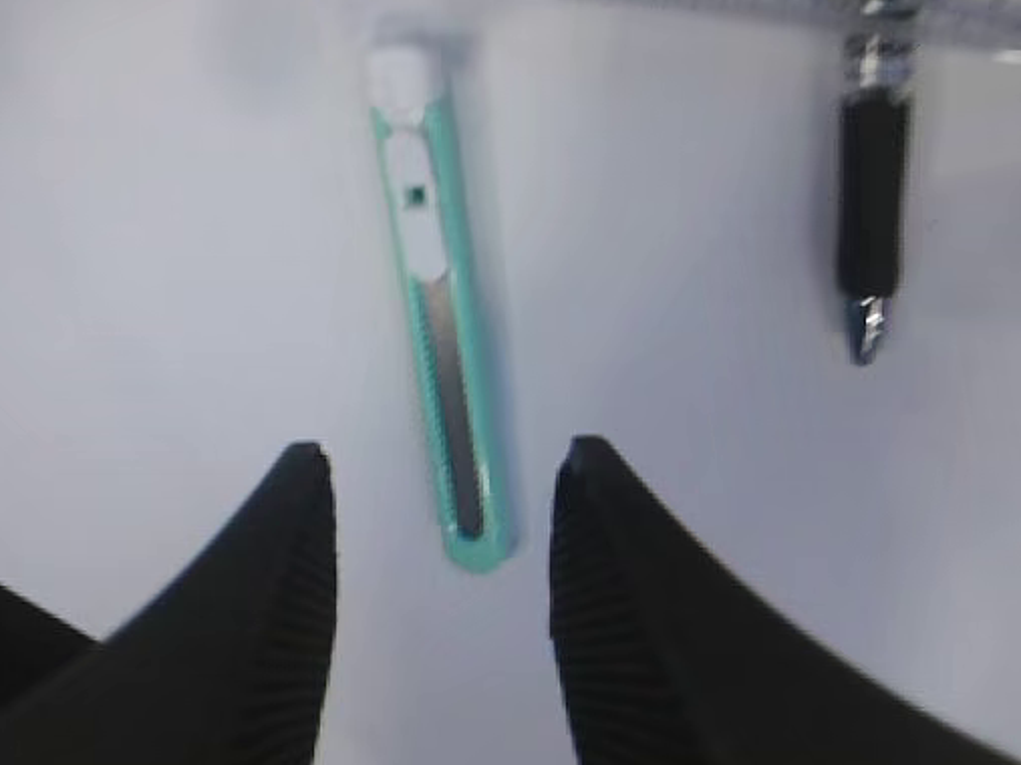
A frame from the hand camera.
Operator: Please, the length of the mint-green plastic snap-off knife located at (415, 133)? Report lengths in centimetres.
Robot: approx. 12 cm
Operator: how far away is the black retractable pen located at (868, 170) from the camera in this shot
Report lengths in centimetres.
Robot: approx. 18 cm
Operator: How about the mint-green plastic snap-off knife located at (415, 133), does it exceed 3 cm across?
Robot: no
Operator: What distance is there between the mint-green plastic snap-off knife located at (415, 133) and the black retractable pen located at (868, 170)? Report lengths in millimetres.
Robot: approx. 86 mm
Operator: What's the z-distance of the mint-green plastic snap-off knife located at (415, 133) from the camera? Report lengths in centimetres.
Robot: approx. 20 cm
